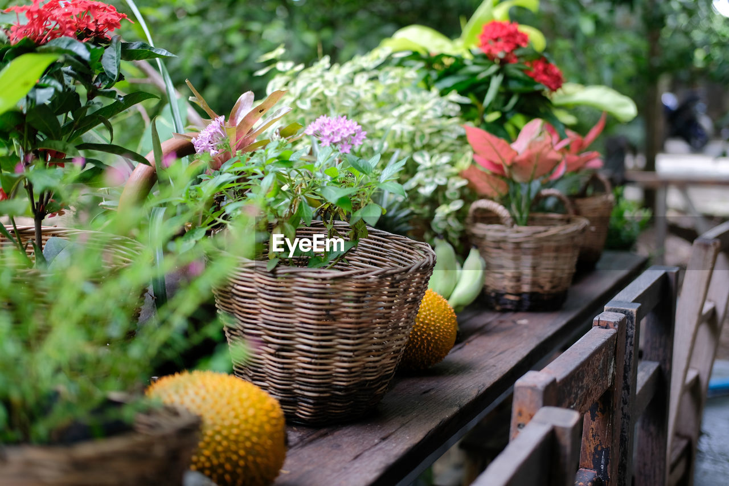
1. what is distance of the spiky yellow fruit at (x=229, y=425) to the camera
0.844 m
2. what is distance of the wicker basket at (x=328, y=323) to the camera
0.969 m
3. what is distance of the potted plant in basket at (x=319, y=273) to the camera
0.953 m
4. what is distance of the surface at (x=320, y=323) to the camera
0.968 m
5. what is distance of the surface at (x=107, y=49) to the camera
1.032 m
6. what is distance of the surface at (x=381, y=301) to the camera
0.978 m
